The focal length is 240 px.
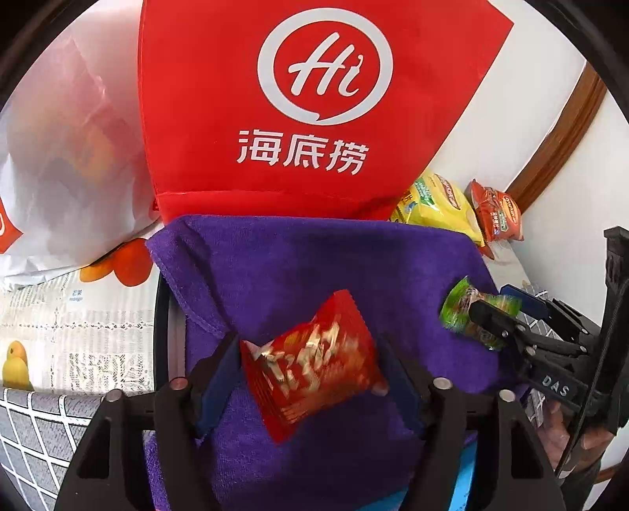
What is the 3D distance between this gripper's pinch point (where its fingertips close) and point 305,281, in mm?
71

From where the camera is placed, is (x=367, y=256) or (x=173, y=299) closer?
(x=173, y=299)

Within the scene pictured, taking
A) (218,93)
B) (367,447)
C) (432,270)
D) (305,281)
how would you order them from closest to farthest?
(218,93)
(367,447)
(305,281)
(432,270)

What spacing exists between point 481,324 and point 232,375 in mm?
206

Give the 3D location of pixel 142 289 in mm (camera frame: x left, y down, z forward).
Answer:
(134, 14, 160)

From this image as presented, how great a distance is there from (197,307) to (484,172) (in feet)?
1.726

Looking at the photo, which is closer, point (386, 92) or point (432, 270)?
point (386, 92)

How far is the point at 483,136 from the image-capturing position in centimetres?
28.4

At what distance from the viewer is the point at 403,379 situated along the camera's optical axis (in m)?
0.074

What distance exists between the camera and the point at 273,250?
192 millimetres

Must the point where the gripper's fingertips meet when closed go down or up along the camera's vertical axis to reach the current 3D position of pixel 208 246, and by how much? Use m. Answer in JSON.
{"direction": "up", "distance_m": 0.055}

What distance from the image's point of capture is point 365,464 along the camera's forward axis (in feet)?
0.413

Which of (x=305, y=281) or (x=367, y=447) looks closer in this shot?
(x=367, y=447)

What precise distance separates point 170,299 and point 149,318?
0.107 ft

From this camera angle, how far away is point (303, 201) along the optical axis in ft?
0.633

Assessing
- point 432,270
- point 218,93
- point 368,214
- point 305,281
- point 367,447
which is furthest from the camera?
point 432,270

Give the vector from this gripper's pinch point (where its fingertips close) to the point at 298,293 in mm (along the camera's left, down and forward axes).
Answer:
(9, -19, 59)

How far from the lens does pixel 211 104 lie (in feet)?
0.358

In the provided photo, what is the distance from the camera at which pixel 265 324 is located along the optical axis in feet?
0.554

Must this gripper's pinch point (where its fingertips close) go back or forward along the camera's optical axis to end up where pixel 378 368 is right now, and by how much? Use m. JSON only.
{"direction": "back", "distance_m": 0.033}

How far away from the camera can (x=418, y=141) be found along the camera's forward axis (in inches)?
6.19

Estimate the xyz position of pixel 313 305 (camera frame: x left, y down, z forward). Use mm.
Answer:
(-3, 25, 187)

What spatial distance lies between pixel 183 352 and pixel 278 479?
0.338 feet

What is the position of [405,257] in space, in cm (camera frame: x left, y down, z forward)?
(-9.8, -1.6, 23.5)

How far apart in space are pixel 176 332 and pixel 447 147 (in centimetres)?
42.0

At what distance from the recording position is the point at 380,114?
13.6 centimetres

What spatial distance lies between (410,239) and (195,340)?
21.3 cm
